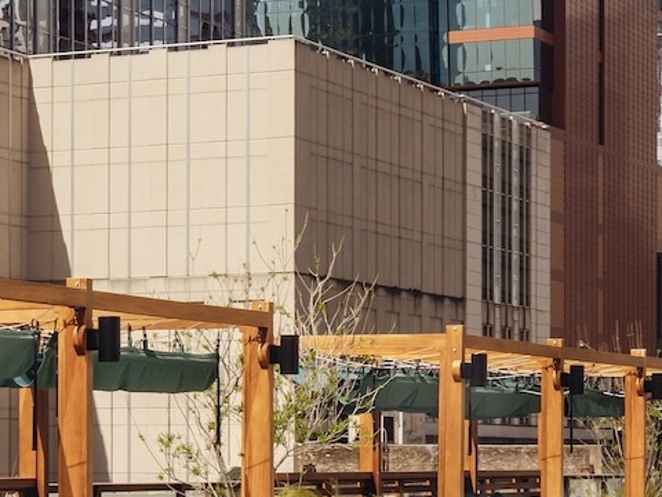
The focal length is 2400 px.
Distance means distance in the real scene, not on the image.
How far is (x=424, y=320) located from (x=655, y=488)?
24873mm

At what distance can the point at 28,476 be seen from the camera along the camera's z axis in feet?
42.8

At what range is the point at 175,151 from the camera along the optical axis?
1479 inches

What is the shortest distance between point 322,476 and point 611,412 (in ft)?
8.32

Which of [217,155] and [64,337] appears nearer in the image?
[64,337]

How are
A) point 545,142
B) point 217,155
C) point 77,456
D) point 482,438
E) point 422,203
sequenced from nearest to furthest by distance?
point 77,456
point 217,155
point 422,203
point 545,142
point 482,438

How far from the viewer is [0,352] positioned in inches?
412

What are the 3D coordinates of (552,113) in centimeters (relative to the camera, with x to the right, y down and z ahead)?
(709, -432, 7744)

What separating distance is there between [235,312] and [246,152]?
85.4 feet

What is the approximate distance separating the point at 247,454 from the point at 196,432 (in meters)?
23.4

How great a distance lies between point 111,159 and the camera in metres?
37.6

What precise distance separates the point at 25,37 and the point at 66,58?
2379 centimetres

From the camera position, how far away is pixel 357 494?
55.6 ft

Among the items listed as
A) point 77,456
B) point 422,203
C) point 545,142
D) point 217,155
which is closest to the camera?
point 77,456

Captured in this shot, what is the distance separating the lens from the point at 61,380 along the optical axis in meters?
10.4

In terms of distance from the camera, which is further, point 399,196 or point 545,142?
point 545,142

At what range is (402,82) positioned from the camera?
4345 cm

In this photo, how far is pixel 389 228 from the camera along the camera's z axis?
42.5 meters

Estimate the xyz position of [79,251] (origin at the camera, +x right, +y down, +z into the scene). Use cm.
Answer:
(-398, 5, 3784)

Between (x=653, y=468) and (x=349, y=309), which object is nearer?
(x=653, y=468)

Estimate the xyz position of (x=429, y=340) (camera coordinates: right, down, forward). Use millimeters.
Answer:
(588, 549, 14400)

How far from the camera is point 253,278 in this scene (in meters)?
36.3

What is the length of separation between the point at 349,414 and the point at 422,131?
2691cm
